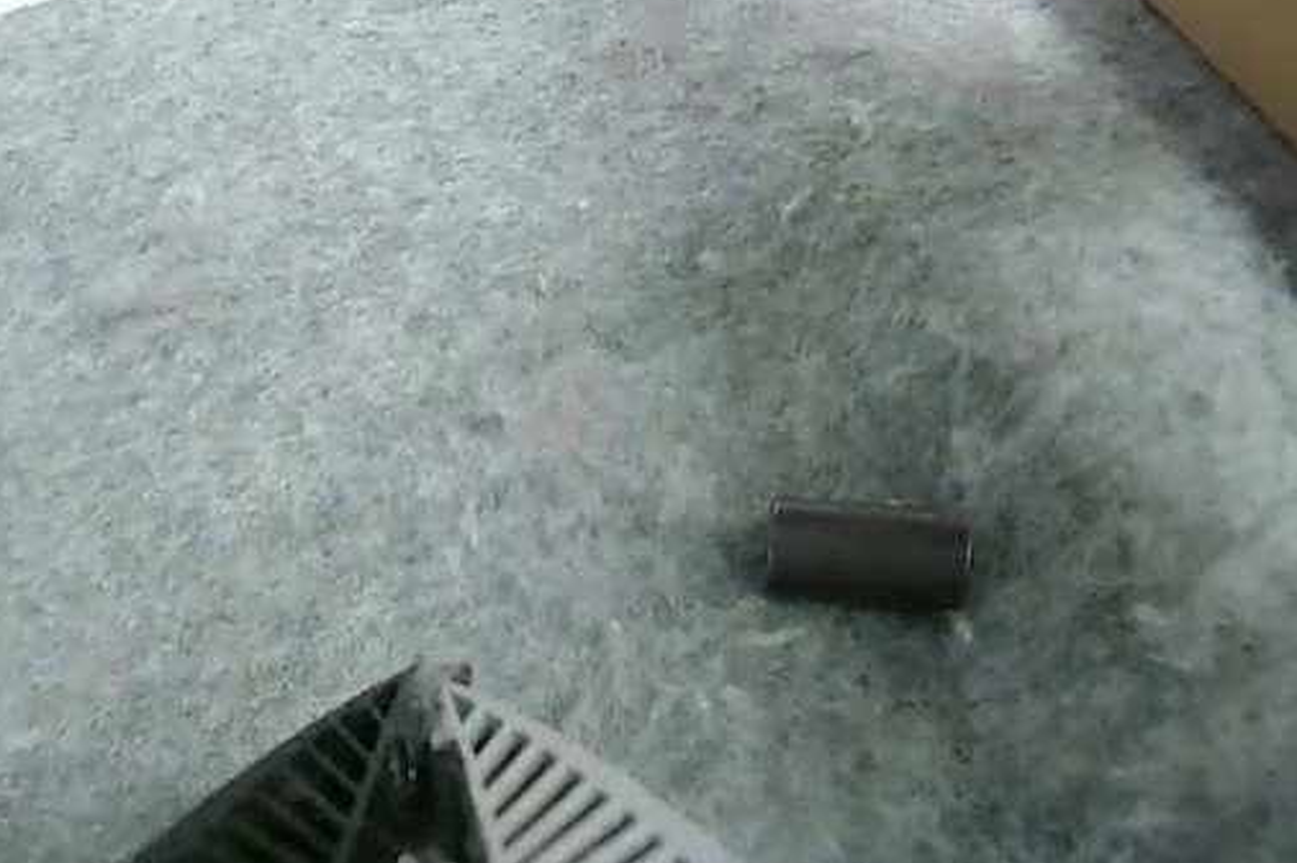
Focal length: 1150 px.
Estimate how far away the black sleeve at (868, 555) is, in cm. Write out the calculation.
True span ≈ 1.9 cm
Opposite edges: (863, 605), (875, 501)
Apparent span = √((875 - 863)² + (605 - 501)²) = 105 px
Distance = focal length × true span / apparent span = 1150 × 1.9 / 105 = 20.8 cm
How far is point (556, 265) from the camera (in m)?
0.28
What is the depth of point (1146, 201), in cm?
25.5
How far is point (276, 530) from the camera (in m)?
0.25
